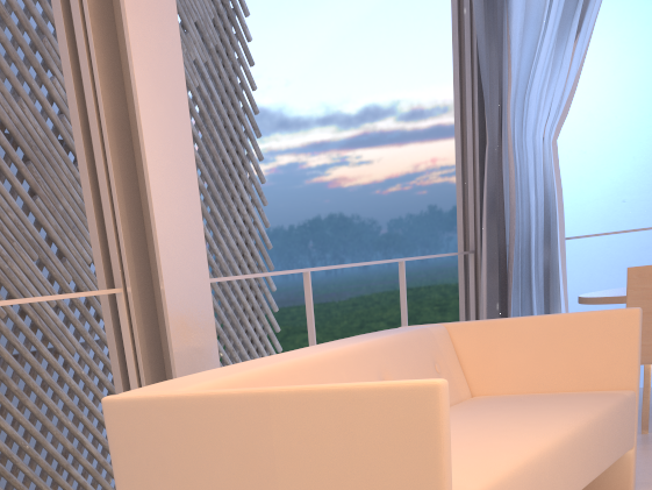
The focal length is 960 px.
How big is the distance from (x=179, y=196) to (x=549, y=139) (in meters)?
1.80

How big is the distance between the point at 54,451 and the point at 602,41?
277 inches

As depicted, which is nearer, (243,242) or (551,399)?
(551,399)

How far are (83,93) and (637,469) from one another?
135cm

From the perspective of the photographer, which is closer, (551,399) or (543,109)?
(551,399)

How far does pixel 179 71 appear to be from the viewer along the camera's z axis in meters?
2.03

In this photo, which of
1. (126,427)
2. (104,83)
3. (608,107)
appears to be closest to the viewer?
(126,427)

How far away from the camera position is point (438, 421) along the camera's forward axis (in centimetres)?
110

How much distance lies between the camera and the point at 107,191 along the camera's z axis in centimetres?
195

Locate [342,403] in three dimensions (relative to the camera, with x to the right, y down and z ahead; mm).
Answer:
(21, 168, 1155)

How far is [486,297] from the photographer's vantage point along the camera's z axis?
3438 millimetres

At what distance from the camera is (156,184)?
1.92 meters

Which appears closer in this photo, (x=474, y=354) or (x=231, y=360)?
(x=474, y=354)

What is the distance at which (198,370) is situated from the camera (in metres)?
1.96

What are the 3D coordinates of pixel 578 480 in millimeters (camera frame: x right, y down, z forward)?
(413, 351, 1576)

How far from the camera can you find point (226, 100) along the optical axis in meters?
5.73

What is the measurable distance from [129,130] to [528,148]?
72.2 inches

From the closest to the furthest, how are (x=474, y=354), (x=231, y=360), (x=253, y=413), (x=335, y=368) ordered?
(x=253, y=413)
(x=335, y=368)
(x=474, y=354)
(x=231, y=360)

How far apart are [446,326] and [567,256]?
788 centimetres

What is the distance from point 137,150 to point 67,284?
2.33 meters

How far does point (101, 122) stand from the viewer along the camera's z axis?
1949 millimetres

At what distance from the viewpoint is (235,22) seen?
19.5 feet

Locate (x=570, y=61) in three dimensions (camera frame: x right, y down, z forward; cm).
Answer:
(73, -49, 349)
